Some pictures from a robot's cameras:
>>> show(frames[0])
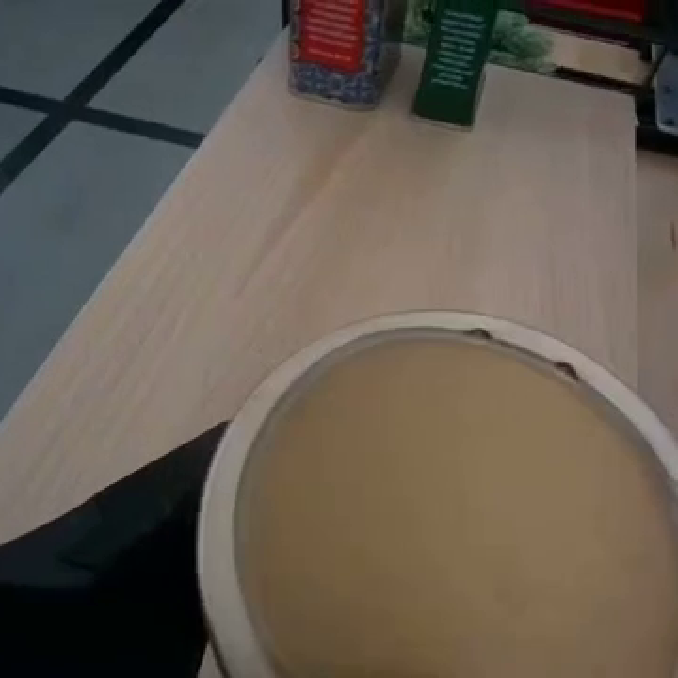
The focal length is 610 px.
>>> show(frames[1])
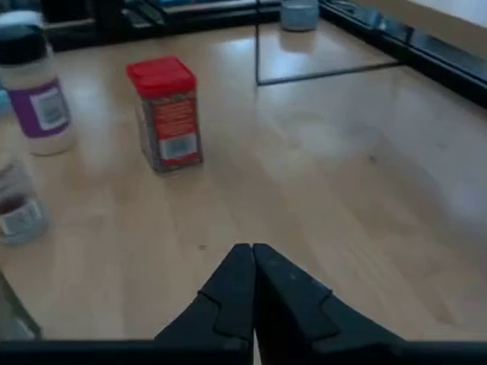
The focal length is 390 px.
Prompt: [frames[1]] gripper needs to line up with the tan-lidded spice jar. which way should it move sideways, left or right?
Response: left

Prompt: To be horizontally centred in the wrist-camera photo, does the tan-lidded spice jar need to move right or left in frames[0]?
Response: left

